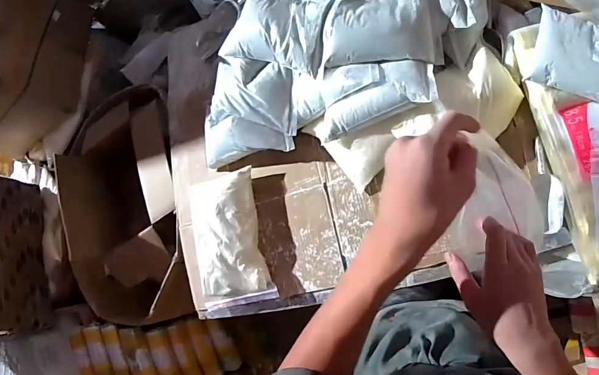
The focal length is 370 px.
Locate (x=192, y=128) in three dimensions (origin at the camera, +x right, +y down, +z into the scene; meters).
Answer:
(-0.296, -0.157, 0.980)

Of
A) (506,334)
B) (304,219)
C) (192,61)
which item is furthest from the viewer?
(192,61)

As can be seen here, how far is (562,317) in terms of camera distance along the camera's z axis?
0.951 m

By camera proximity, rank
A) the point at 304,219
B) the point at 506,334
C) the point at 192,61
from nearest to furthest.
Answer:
the point at 506,334, the point at 304,219, the point at 192,61

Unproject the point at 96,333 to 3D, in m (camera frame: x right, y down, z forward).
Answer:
(-0.727, 0.477, 1.070)

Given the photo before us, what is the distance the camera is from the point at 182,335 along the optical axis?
1184 millimetres

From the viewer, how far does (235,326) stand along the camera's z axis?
1.269 metres

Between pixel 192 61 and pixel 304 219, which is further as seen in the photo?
pixel 192 61

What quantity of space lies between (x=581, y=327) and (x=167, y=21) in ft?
6.595

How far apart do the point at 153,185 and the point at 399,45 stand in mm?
786

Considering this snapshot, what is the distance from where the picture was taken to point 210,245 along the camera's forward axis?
33.99 inches

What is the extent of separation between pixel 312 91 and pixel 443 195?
0.554m

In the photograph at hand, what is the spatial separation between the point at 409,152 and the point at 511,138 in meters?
0.583

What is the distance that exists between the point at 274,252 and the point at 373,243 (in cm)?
58.8

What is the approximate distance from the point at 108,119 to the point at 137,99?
129 mm

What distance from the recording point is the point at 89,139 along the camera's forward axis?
46.36 inches

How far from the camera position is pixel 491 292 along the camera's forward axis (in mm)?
309

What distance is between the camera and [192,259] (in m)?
0.925

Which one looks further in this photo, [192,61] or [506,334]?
[192,61]

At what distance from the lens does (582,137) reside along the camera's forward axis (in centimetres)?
55.0

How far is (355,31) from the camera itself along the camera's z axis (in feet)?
2.285

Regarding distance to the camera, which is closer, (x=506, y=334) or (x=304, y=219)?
(x=506, y=334)

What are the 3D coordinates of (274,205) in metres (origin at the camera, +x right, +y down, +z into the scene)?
(-0.059, 0.042, 0.888)
